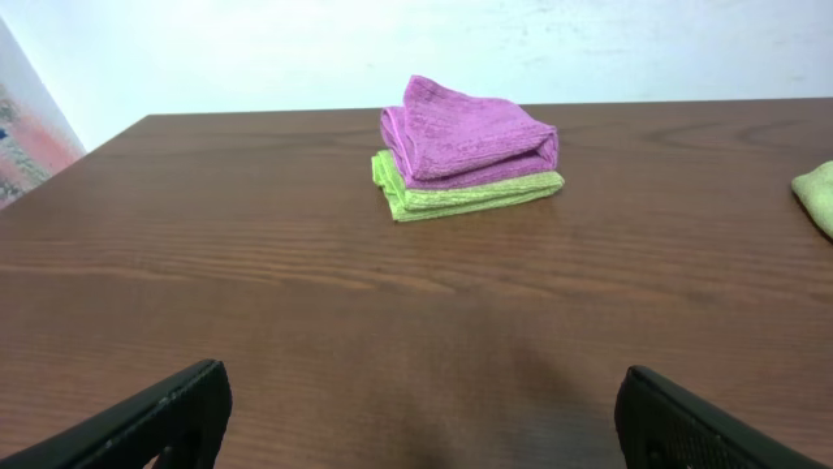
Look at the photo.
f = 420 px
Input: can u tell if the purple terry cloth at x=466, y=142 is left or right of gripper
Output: right
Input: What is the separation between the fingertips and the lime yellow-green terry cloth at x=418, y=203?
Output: approximately 28.2 cm
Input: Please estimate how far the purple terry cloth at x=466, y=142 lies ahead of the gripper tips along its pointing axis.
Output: approximately 29.5 cm
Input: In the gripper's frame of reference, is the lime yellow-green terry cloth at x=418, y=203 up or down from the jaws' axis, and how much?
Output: down 6.6 cm
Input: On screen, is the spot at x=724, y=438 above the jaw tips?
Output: no
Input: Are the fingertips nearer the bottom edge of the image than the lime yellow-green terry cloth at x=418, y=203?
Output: yes
